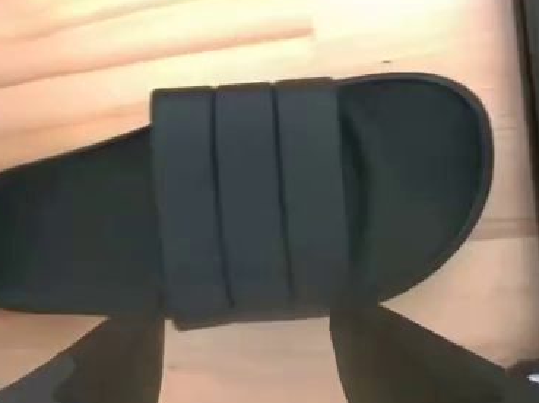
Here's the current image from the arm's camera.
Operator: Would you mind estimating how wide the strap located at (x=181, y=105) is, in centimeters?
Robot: 2.4 centimeters.
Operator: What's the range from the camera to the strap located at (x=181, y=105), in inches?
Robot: 7.9 inches.
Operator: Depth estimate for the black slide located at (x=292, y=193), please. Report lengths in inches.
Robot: 7.7 inches.
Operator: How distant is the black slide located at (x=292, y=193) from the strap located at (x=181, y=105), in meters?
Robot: 0.059 meters.
